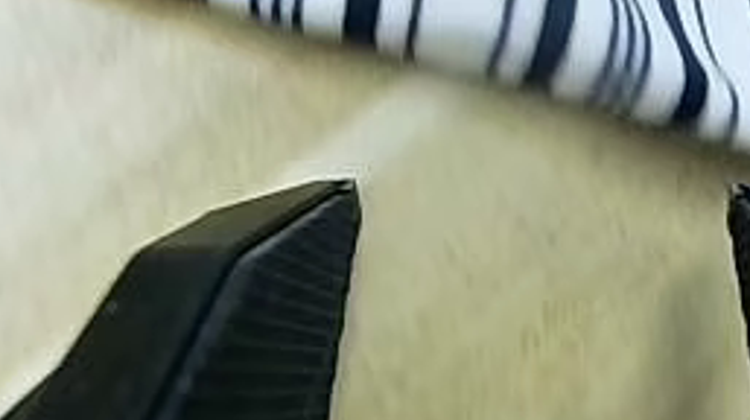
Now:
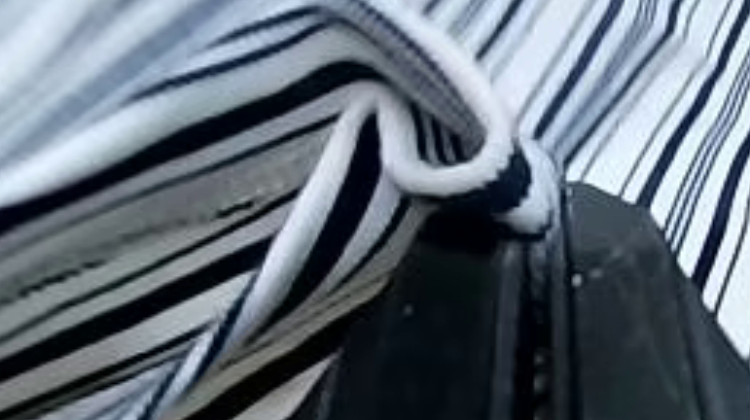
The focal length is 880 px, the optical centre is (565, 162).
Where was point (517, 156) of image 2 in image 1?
moved
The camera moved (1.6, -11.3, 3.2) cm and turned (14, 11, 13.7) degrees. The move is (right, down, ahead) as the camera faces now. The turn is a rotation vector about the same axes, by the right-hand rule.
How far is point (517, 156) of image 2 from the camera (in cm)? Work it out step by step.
In image 1: it moved, so can't triangulate
Depth ≈ 8.0 cm
